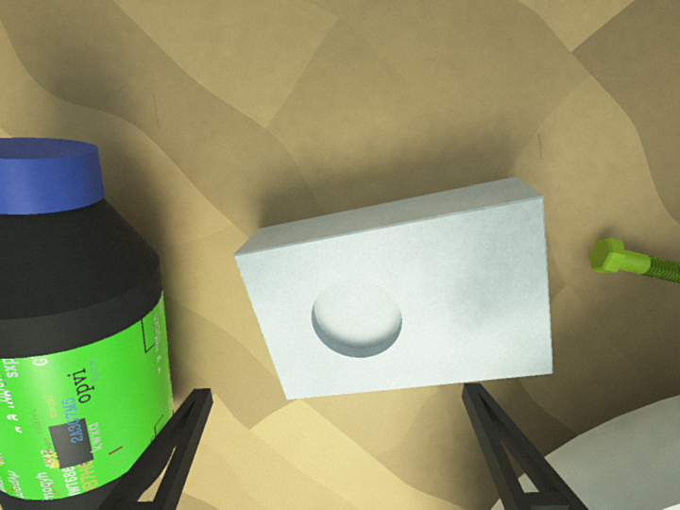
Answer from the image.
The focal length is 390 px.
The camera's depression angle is 66 degrees.
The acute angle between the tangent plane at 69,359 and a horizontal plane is 41 degrees.
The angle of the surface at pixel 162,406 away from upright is 5 degrees.
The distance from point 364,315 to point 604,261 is 7.0 centimeters.
